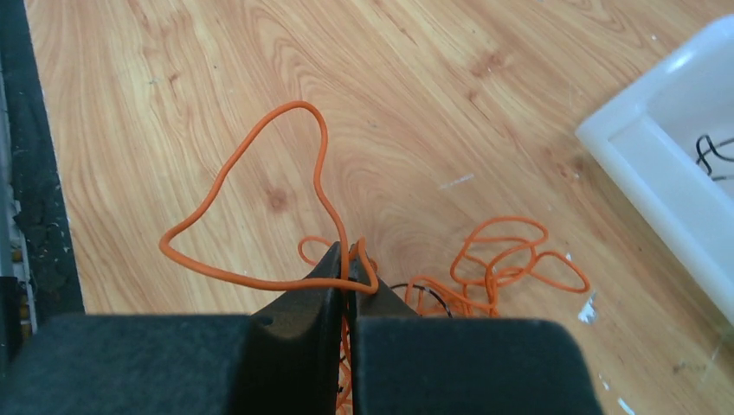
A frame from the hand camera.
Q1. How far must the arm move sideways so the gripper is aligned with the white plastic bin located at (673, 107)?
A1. right by 0.16 m

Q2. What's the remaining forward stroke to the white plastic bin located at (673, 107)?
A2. 0.08 m

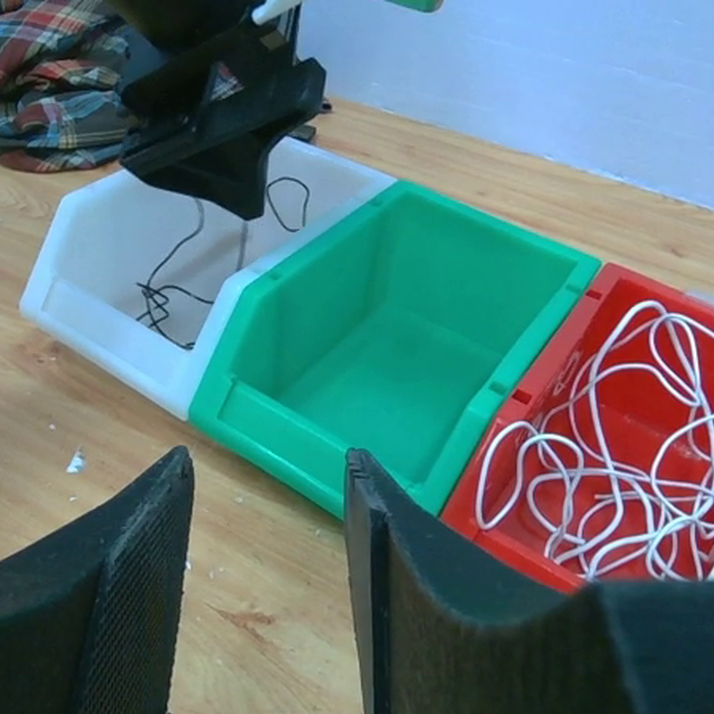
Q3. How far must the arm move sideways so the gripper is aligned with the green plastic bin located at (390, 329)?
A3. right by 0.06 m

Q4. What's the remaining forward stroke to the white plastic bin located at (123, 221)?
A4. 0.23 m

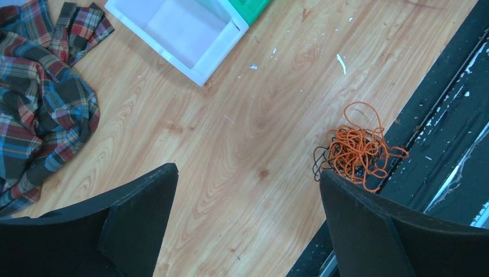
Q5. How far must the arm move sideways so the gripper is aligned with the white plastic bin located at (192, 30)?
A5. left by 0.10 m

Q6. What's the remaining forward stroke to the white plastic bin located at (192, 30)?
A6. 0.34 m

